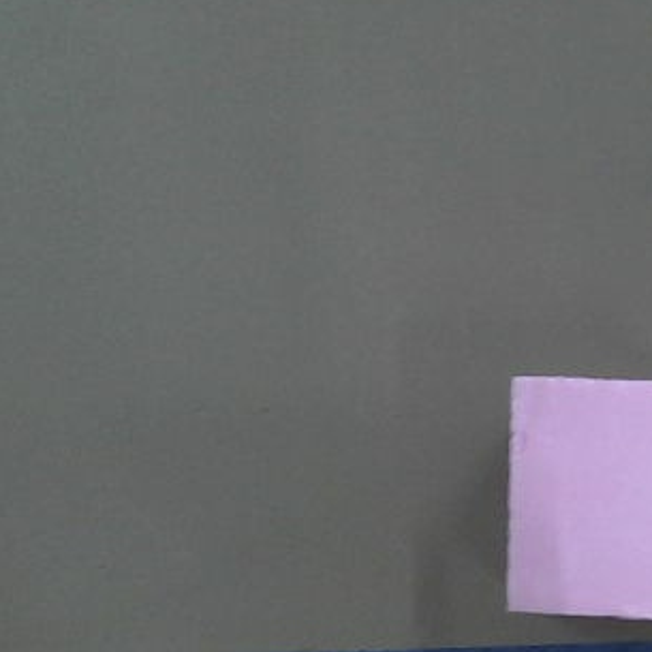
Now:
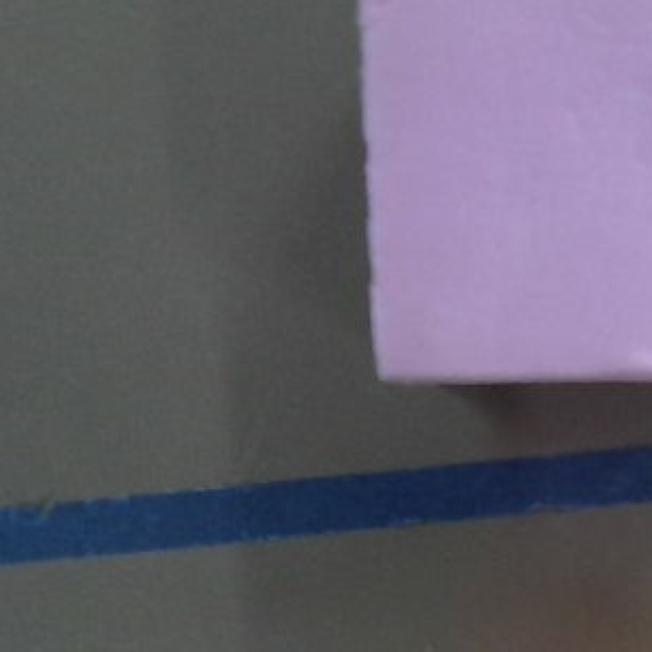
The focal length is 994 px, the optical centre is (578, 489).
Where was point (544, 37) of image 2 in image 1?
[590, 469]
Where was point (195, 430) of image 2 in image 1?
[396, 617]
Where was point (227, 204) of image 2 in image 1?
[425, 497]
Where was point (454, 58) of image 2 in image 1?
[550, 476]
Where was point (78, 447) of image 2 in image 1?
[332, 623]
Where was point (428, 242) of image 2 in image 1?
[533, 554]
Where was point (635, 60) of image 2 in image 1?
[629, 480]
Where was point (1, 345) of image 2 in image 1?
[298, 565]
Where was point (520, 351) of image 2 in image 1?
[571, 604]
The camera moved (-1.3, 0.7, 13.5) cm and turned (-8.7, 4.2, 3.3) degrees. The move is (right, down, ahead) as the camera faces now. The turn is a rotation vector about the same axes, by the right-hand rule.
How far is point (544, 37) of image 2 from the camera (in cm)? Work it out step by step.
In image 1: (590, 469)
Lens distortion: small
With the camera's turn undone = (590, 469) rotated by (8.7, -4.2, -3.3) degrees = (511, 318)
Disparity in y = 318 - 37 = 281 px
Pixels from centre = 318 - 489 = -171 px
Depth = (focal length · move down - pixels from centre · move ahead) / disparity = (994 · 0.7 - (-171) · 13.5) / 281 = (695.8 - (-2308.5)) / 281 = 3004.3 / 281 = 10.7 cm
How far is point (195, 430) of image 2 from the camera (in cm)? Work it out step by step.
In image 1: (396, 617)
Lens distortion: small
With the camera's turn undone = (396, 617) rotated by (8.7, -4.2, -3.3) degrees = (325, 479)
Disparity in x = 325 - 195 = 130 px
Pixels from centre = 325 - 578 = -253 px
Depth = (focal length · move right - pixels from centre · move ahead) / disparity = (994 · (-1.3) - (-253) · 13.5) / 130 = (-1292.2 - (-3415.5)) / 130 = 2123.3 / 130 = 16.3 cm
